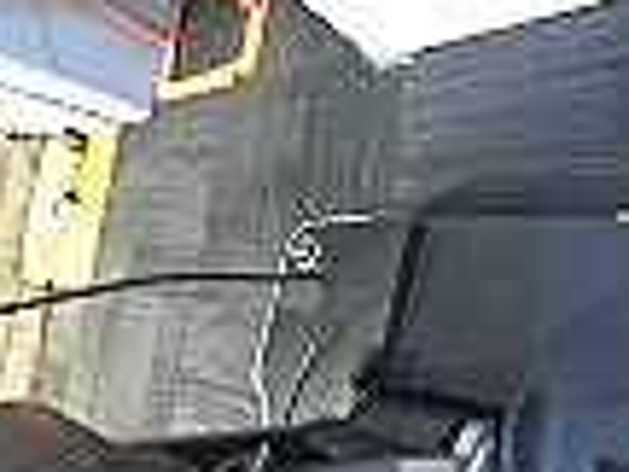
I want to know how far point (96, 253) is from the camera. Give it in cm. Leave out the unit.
182.8
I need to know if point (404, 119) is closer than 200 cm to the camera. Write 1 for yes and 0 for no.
1
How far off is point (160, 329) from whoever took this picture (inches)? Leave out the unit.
58.3
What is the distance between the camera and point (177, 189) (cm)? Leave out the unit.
157.6
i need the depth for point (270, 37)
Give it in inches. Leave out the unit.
56.2
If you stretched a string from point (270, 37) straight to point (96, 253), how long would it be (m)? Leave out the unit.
0.974
